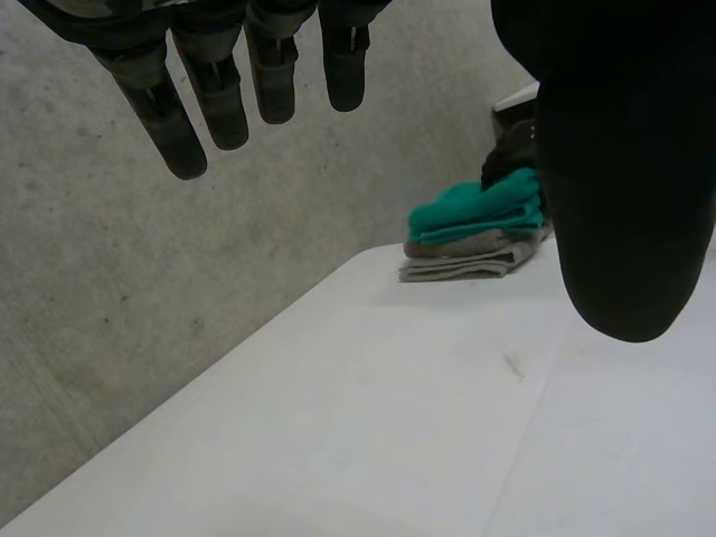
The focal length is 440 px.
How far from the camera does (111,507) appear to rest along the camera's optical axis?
46.1cm

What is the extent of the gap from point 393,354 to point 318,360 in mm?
115

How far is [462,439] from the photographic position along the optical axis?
357 mm

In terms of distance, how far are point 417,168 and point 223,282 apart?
70.5 centimetres

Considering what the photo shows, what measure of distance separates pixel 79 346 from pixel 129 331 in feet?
0.217

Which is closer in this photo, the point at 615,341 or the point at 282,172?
the point at 615,341

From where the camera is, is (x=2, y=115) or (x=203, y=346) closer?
(x=2, y=115)

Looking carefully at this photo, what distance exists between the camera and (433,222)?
66.3 centimetres

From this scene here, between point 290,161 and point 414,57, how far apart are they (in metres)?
0.634

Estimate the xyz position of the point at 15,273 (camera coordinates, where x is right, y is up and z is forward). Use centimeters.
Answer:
(-43.4, -0.2, 54.8)

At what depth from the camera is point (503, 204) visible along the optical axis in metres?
0.586

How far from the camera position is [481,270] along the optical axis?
0.627 metres

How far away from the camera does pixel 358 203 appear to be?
3.445 ft

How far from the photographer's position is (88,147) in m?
0.623

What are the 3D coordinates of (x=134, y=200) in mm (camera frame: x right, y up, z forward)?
(-341, 109, 665)

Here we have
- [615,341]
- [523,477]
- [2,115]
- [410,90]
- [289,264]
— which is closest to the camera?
[523,477]

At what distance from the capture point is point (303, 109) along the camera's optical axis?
0.941 m

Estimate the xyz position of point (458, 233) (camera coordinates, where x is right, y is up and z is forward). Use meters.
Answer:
(0.143, 0.056, 0.636)

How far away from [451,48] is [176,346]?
130.2 cm

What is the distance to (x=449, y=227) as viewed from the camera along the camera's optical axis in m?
0.651

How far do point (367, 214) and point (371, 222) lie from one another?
0.023 m

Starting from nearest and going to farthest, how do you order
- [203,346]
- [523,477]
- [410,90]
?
[523,477]
[203,346]
[410,90]

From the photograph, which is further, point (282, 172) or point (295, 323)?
point (282, 172)
